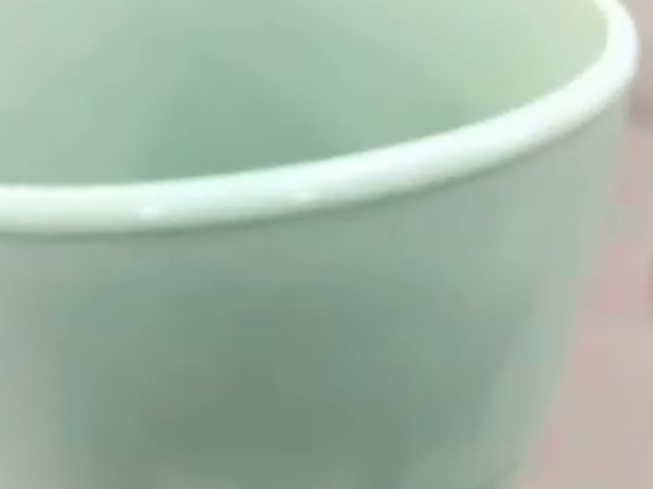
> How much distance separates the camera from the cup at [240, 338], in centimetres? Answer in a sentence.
The camera sees the cup at [240, 338] at a depth of 6.1 cm.
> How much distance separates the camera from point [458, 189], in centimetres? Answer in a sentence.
The camera sees point [458, 189] at a depth of 5.8 cm.
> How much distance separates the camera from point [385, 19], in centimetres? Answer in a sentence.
The camera sees point [385, 19] at a depth of 10.9 cm.
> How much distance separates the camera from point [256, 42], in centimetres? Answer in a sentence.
The camera sees point [256, 42] at a depth of 11.3 cm.
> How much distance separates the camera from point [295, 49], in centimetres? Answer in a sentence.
The camera sees point [295, 49] at a depth of 11.4 cm.
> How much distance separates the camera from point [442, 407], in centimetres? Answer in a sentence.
The camera sees point [442, 407] at a depth of 7.4 cm.
